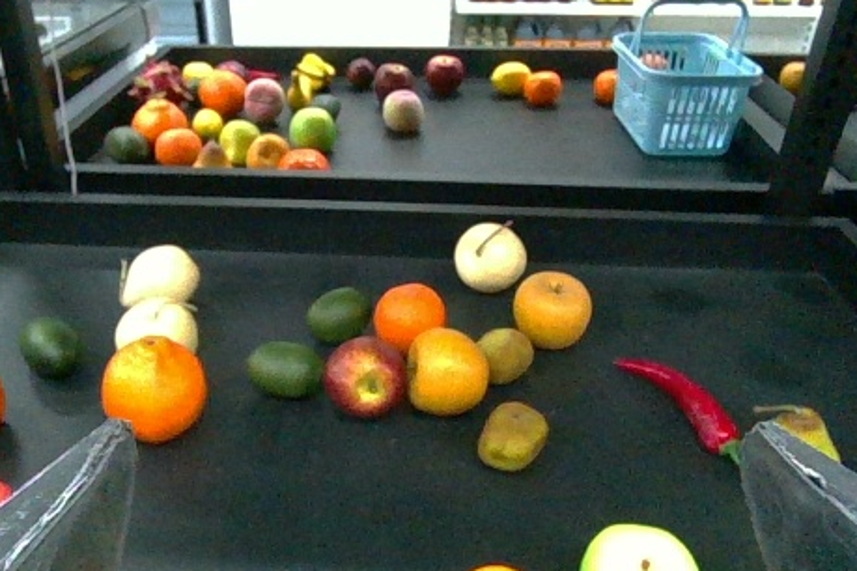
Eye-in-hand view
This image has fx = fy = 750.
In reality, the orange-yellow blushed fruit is 8.2 cm wide.
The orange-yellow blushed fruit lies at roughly 72.5 cm from the camera.
